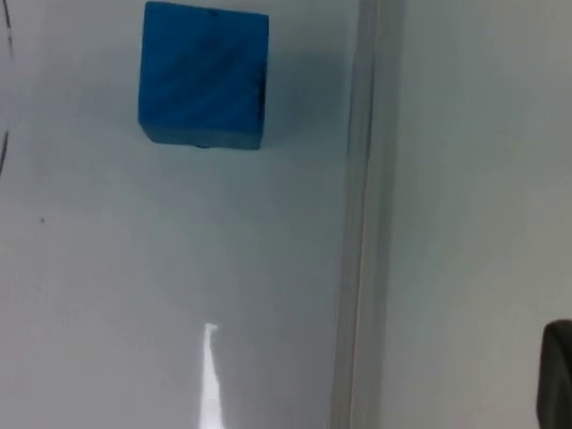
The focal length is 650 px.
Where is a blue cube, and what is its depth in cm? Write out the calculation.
Position in the image: (205, 56)
Edge pixels: (141, 71), (264, 80)
Apparent size = √((264 − 141)² + (80 − 71)²) = 123 px
Physical size ≈ 5.0 cm
Depth = focal length × physical size ÷ apparent size = 650 × 5.0 ÷ 123 = 26.4 cm
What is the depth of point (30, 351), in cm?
28.9
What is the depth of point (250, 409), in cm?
29.8
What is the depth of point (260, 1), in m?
0.328
